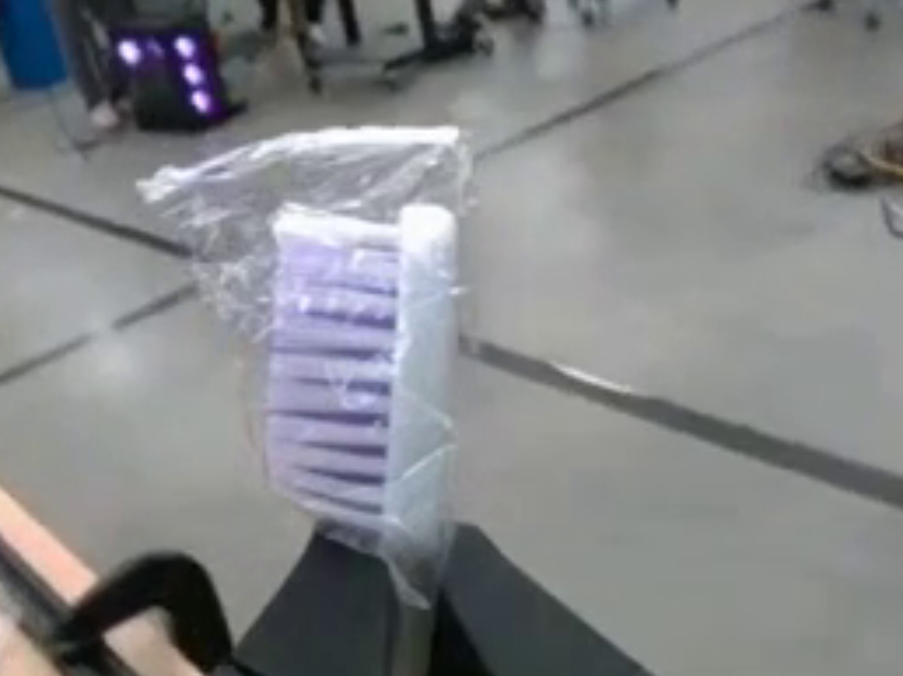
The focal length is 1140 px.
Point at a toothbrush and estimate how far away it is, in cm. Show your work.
Pixel: (365, 334)
Endpoints: (354, 539), (366, 221)
Size in pixels = √((366 − 354)² + (539 − 221)²) = 318 px
Actual size ≈ 2.7 cm
Depth = focal length × actual size / size in pixels = 1140 × 2.7 / 318 = 9.7 cm
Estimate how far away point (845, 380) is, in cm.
220.9
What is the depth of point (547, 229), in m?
3.16
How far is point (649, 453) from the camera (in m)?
2.13
